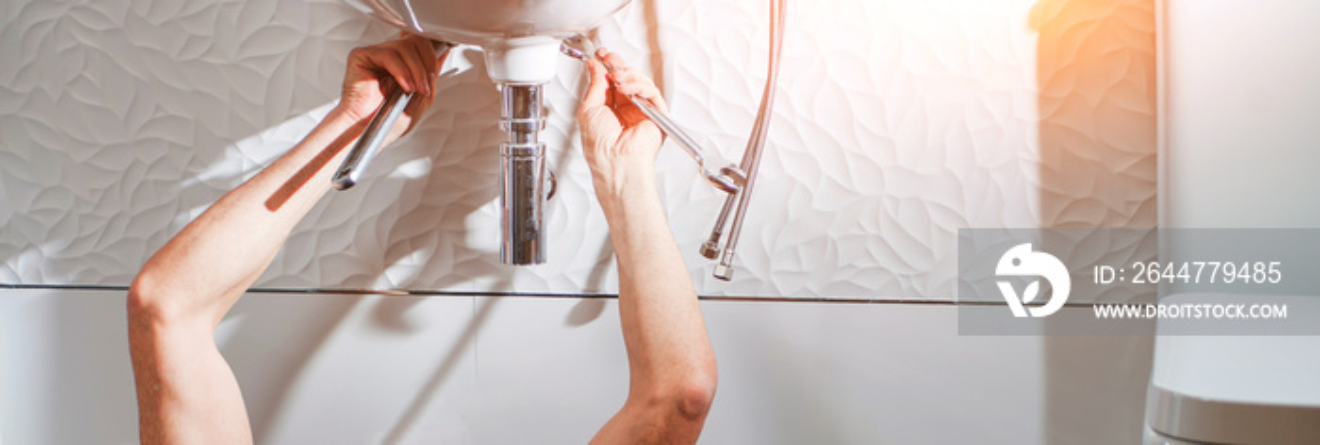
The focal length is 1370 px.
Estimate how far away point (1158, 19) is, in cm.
124.4
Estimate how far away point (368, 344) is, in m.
1.39
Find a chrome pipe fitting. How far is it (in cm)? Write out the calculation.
Pixel: (523, 176)
Endpoints: (521, 85), (523, 264)
Apparent size = √((523 - 521)² + (264 - 85)²) = 179 px
Actual size ≈ 15.5 cm
Distance = focal length · actual size / apparent size = 1370 · 15.5 / 179 = 118.6 cm
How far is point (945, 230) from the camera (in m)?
1.34
